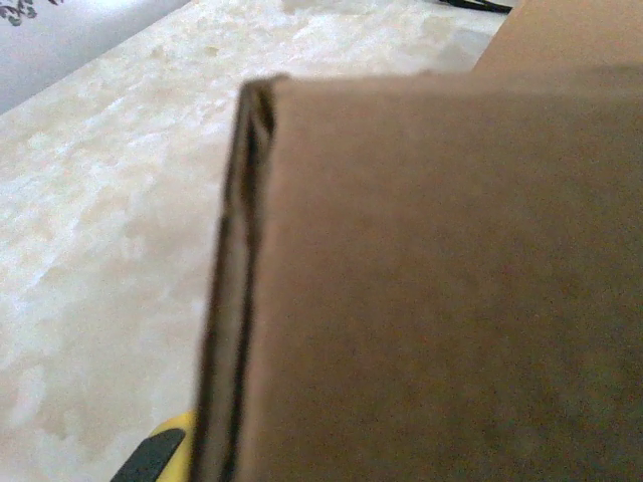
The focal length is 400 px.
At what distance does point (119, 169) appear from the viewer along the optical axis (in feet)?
0.824

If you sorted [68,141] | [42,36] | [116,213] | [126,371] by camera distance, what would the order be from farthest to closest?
[42,36]
[68,141]
[116,213]
[126,371]

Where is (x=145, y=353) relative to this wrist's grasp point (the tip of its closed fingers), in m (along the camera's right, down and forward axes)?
(-0.079, 0.016, 0.088)

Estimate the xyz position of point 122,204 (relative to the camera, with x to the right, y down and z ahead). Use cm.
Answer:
(-11.5, -2.4, 23.4)

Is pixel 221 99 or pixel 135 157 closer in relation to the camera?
pixel 135 157

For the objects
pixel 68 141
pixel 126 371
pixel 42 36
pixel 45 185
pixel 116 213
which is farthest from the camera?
pixel 42 36

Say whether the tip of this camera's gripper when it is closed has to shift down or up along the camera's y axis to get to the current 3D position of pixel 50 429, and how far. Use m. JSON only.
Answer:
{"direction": "down", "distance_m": 0.045}

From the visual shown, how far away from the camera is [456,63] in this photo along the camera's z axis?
0.270 metres

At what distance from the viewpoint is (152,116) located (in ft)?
0.909

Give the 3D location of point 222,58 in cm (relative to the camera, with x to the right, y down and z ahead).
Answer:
(-7.2, -14.5, 30.6)

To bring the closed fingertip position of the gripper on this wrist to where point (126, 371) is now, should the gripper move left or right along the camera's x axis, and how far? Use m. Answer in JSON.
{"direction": "left", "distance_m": 0.087}

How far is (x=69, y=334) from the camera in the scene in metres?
0.191

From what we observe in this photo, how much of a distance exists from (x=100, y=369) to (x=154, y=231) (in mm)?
76

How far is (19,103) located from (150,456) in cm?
36.6

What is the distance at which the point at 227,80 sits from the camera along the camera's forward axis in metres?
0.289

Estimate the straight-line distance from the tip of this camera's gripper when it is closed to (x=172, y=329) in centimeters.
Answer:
11.5

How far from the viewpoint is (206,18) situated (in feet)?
1.129

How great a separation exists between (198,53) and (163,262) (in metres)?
0.195

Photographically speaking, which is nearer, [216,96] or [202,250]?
[202,250]

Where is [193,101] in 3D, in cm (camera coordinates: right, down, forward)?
(-8.6, -10.1, 28.0)

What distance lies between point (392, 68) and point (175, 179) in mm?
166

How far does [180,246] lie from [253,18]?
230 mm

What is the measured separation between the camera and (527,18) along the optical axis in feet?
0.665

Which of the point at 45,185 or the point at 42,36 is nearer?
the point at 45,185

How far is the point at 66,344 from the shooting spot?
189 mm

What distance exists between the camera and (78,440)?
0.164 m

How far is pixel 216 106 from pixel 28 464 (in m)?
0.224
